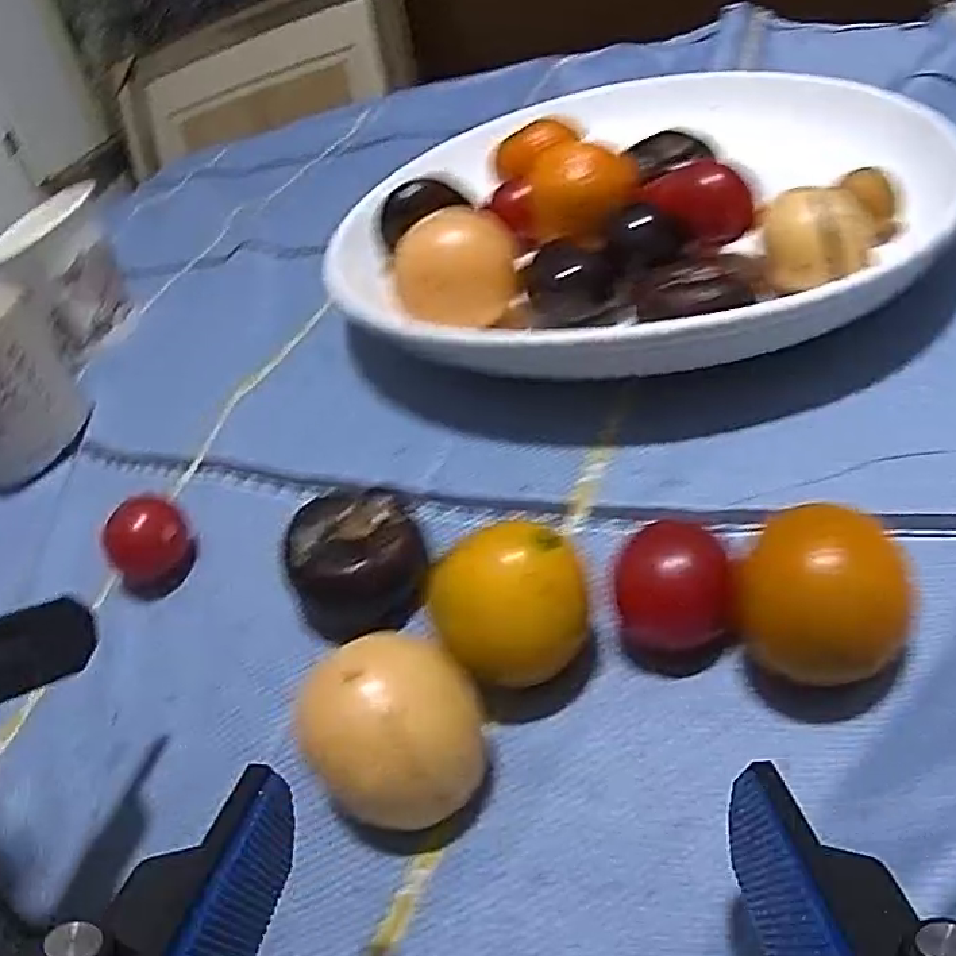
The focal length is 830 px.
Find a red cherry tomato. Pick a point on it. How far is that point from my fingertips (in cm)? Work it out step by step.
Where the fingertips would meet: pixel (521, 795), depth ≈ 12.9 cm
Red cherry tomato: pixel (670, 575), depth ≈ 17.6 cm
Ahead = object depth − fingertip depth = 17.6 − 12.9 = 4.7 cm
Right of the fingertips ≈ 3.2 cm
Down from the fingertips ≈ -3.5 cm
Total distance = √(ahead² + right² + down²) = √(4.7² + 3.2² + (-3.5)²) = 6.7 cm
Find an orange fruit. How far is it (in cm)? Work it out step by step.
Pixel: (820, 588)
Opposite edges: (825, 502), (825, 686)
Apparent size = 686 − 502 = 184 px
Real size ≈ 3.7 cm
Distance from the camera = focal length × real size / apparent size = 830 × 3.7 / 184 = 16.7 cm
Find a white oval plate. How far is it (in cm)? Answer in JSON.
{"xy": [790, 130], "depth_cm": 33.9}
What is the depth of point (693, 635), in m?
0.176
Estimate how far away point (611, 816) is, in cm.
16.7
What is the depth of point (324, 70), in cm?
122.1
